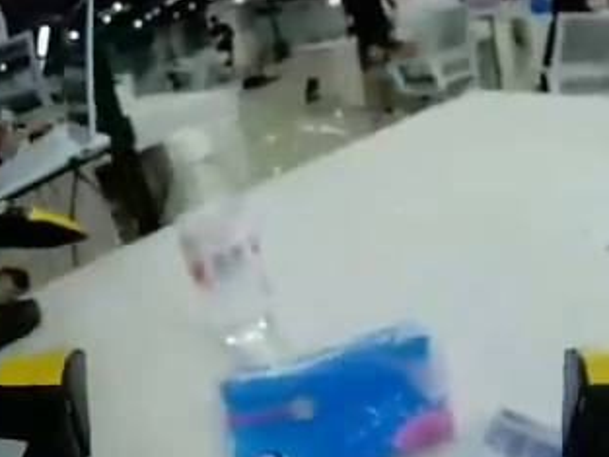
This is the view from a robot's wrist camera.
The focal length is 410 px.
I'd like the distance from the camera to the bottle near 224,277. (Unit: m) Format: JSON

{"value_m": 0.294}

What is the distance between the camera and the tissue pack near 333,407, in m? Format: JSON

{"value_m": 0.232}

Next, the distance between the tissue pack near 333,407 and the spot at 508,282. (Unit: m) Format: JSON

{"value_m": 0.186}

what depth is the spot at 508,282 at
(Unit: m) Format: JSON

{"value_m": 0.318}

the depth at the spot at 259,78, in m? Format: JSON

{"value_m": 5.071}

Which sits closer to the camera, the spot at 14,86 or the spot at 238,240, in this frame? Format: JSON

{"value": "spot at 238,240"}

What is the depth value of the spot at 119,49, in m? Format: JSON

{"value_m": 4.571}

